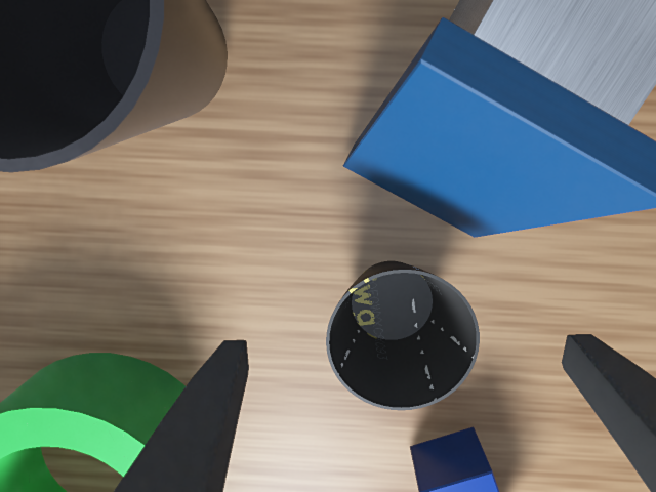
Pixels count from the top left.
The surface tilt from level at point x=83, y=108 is 84°.
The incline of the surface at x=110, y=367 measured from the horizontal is 90°.
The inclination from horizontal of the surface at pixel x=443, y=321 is 77°.
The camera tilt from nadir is 14°.
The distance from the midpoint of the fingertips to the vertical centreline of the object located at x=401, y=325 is 0.01 m.
